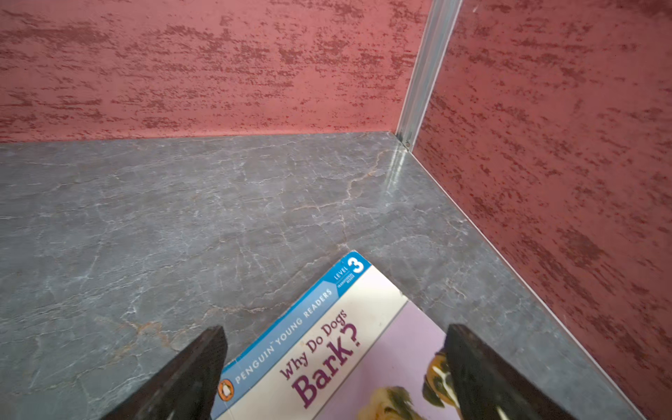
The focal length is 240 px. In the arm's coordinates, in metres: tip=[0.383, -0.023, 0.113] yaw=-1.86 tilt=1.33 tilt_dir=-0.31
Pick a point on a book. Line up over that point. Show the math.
Book: pixel (346, 359)
Where the gripper would land: (323, 404)
Error right in the image: about 0.016 m
Error up in the image: about 0.024 m
Image right, in the arm's axes = (cos(yaw), sin(yaw)) = (cos(-1.86), sin(-1.86)) = (-0.285, -0.958)
Image up, in the arm's axes = (-sin(yaw), cos(yaw)) = (0.958, -0.285)
Move = error right * image right + error up * image up = 0.016 * (-0.285, -0.958) + 0.024 * (0.958, -0.285) = (0.018, -0.022) m
Target = tip + move = (0.383, -0.023) + (0.018, -0.022) = (0.401, -0.045) m
Length of the move = sqrt(0.018^2 + (-0.022)^2) = 0.028 m
Lined up before moving (within 0.02 m)? 0.028 >= 0.02, so no
